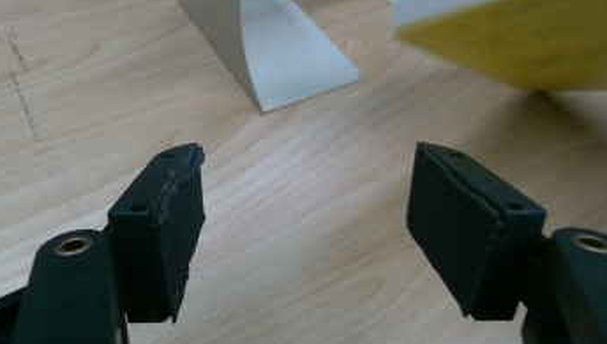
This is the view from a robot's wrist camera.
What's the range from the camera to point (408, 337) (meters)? 0.178
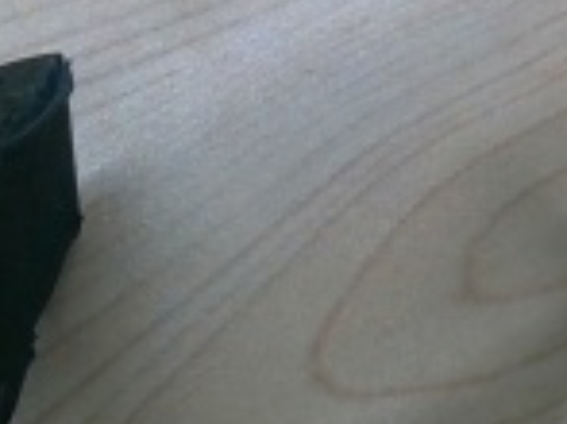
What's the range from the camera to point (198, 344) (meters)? 0.102
